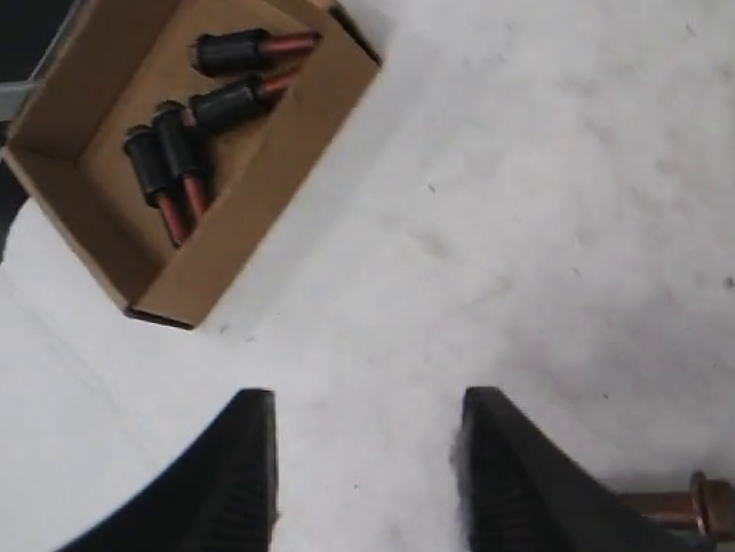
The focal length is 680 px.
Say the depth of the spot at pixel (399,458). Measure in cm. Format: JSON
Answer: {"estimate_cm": 24.7}
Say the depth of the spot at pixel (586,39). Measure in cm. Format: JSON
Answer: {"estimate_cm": 24.7}
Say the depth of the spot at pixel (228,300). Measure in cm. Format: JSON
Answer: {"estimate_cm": 30.5}
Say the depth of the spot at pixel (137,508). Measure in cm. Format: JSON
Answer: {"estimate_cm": 7.9}
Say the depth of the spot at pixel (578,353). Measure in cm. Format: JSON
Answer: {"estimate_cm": 22.4}
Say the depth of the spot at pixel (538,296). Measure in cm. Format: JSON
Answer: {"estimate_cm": 23.5}
